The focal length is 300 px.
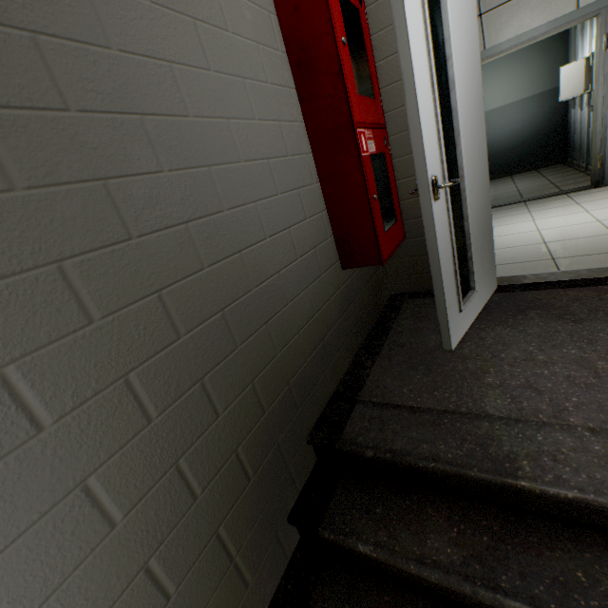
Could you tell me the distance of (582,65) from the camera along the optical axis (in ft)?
16.0

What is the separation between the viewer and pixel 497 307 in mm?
2201

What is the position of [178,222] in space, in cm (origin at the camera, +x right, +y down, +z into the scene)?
(-42, -27, 101)

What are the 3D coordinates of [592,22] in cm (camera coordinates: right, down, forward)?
(460, -449, 485)

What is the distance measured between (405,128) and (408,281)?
1.26m

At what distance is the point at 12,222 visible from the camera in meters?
0.67

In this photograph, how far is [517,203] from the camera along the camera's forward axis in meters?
4.83

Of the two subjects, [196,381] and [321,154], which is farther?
[321,154]

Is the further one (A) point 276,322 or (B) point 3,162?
(A) point 276,322

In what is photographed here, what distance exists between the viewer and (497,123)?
7348mm

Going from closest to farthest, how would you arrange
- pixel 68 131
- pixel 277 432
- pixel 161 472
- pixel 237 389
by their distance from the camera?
pixel 68 131
pixel 161 472
pixel 237 389
pixel 277 432

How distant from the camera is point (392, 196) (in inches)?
85.8

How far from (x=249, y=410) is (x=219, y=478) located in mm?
254

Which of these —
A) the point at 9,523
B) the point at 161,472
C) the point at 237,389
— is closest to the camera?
the point at 9,523

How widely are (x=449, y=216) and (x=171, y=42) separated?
4.89 ft

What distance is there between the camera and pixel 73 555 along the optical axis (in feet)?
2.36

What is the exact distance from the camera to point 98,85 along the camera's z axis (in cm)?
83

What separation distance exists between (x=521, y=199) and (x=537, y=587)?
549cm

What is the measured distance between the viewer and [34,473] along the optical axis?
67cm

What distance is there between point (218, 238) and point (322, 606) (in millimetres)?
1508

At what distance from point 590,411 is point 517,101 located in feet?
28.1

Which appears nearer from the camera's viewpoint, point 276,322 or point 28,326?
point 28,326

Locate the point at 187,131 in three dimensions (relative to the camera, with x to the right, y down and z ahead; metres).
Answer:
(-0.41, -0.61, 1.07)
